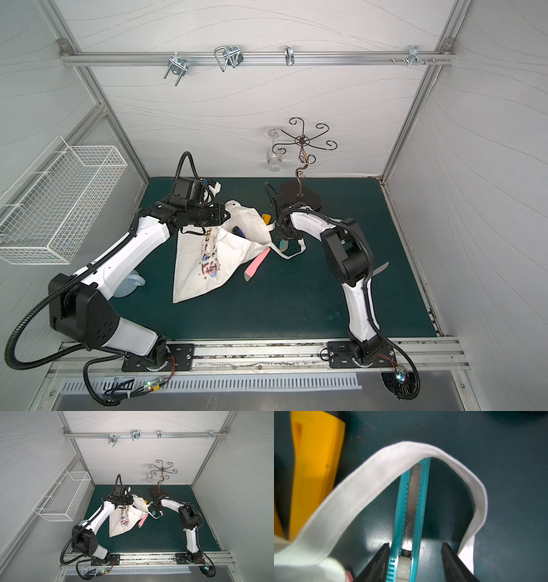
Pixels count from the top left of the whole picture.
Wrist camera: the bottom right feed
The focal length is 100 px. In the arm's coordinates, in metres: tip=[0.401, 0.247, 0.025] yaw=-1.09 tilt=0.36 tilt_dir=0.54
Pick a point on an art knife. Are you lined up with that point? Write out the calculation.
Art knife: at (412, 502)
Spot straight below the gripper: (412, 549)
Error right in the image ≈ 0.000 m
Error up in the image ≈ 0.043 m
Image right, in the arm's axes = (cos(yaw), sin(yaw)) = (cos(-1.09), sin(-1.09)) = (0.462, -0.887)
Image up, in the arm's axes = (-sin(yaw), cos(yaw)) = (0.887, 0.462)
Move = error right × image right + error up × image up = 0.000 × (0.462, -0.887) + 0.043 × (0.887, 0.462) = (0.038, 0.020) m
Target = tip + move = (0.401, 0.247) + (0.038, 0.020) = (0.439, 0.267) m
Length of the move = √(0.038² + 0.020²) = 0.043 m
Lined up (within 0.02 m)? 0.043 ≥ 0.02, so no
